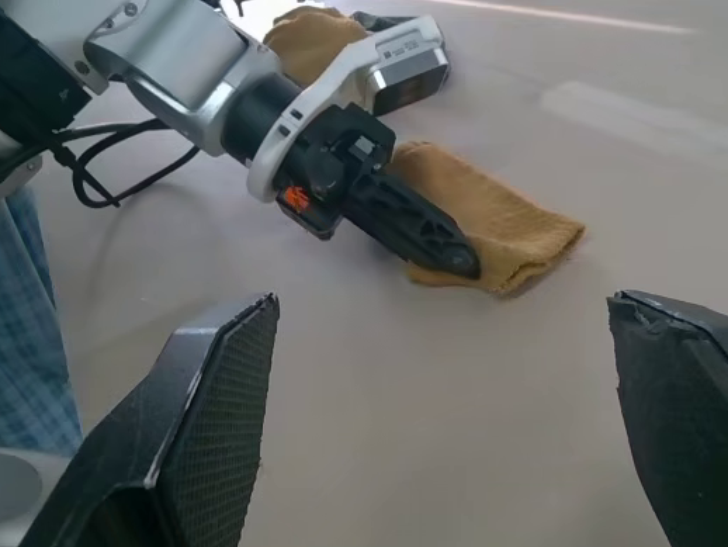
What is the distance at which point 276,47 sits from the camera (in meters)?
0.50

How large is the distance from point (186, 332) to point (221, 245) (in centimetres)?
25.8

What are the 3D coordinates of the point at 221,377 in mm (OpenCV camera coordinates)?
(-18, 14, 73)

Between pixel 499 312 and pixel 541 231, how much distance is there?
52 mm

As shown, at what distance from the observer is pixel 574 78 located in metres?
0.45

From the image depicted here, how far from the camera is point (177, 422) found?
64 millimetres

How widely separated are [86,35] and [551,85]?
13.58 inches

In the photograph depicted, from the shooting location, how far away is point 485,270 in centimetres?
25.7

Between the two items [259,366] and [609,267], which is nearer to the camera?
[259,366]

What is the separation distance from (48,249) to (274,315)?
31.7cm

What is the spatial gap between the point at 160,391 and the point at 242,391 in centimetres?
1.5

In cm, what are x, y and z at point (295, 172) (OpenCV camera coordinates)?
(-3.1, -4.6, 25.3)

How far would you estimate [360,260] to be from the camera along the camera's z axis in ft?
0.97

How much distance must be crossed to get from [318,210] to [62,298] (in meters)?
0.16

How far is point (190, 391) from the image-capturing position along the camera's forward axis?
67 mm

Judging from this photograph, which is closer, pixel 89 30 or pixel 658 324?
pixel 658 324

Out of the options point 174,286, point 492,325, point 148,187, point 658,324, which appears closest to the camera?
point 658,324

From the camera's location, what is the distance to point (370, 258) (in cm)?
29.7

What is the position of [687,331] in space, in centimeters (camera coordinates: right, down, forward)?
(4.5, 0.8, 7.4)

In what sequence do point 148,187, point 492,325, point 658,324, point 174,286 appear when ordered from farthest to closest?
point 148,187, point 174,286, point 492,325, point 658,324

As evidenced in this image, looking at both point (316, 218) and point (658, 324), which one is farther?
point (316, 218)

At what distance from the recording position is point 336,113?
258 mm

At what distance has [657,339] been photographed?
7.9 centimetres
